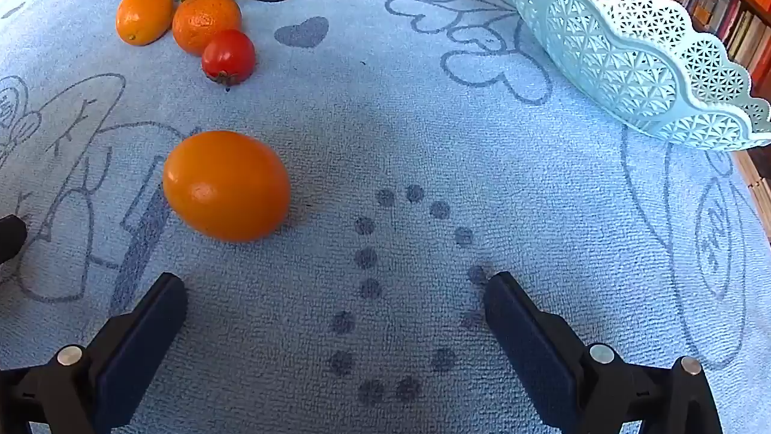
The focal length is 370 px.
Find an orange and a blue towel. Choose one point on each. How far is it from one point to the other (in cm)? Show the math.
Orange: at (224, 183), depth ≈ 10.4 cm
Blue towel: at (334, 401), depth ≈ 9.1 cm
Difference across the image ≈ 7.0 cm
Depth difference = 10.4 - 9.1 = 1.3 cm
Straight-line distance = √(difference across the image² + depth difference²) = √(7.0² + 1.3²) = 7.1 cm
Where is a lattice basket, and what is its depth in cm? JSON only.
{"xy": [630, 47], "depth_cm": 9.5}
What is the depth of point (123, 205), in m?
0.132
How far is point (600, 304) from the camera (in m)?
0.096
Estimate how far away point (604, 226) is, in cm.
11.4
